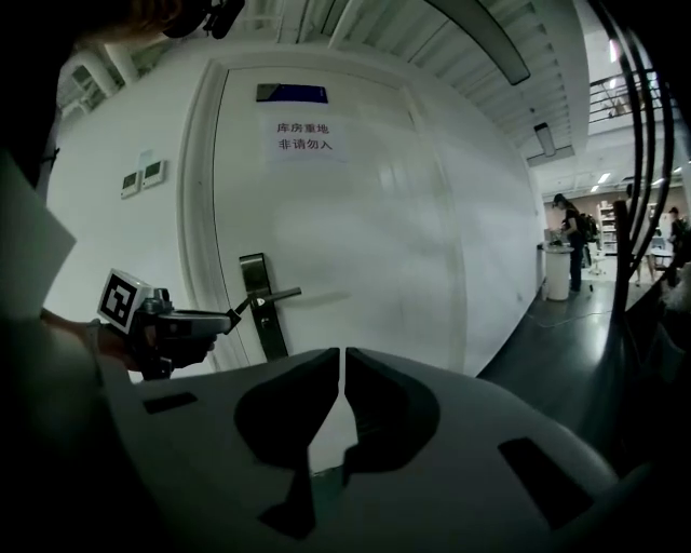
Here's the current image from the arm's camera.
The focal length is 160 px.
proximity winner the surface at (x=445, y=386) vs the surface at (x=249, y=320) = surface at (x=445, y=386)
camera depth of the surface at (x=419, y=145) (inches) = 26.2
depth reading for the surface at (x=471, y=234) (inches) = 31.0
